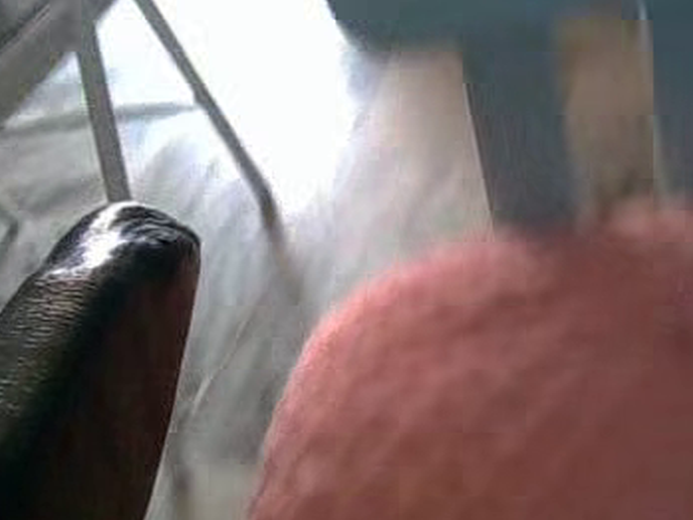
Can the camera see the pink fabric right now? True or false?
true
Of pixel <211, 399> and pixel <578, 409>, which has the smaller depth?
pixel <578, 409>
